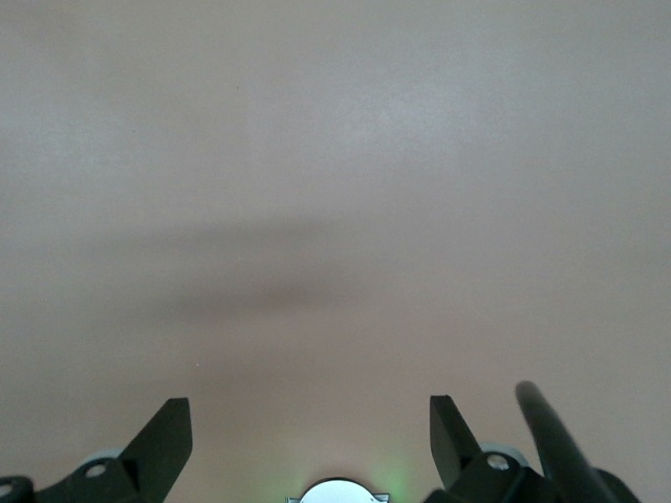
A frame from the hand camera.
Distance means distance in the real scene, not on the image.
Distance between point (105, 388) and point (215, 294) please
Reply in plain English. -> The estimated distance from point (215, 294) to point (105, 388) is 26.0 cm.
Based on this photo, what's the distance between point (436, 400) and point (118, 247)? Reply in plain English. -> As the crow flies, point (436, 400) to point (118, 247) is 62.3 cm.
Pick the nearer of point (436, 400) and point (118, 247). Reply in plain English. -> Between point (118, 247) and point (436, 400), the nearer to the camera turns out to be point (436, 400).
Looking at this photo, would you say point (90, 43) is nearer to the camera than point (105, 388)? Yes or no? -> yes
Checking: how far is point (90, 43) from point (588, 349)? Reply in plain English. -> Measured point to point, point (90, 43) and point (588, 349) are 89.6 cm apart.
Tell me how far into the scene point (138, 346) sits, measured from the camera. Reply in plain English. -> In this image, the depth of point (138, 346) is roughly 66.9 cm.
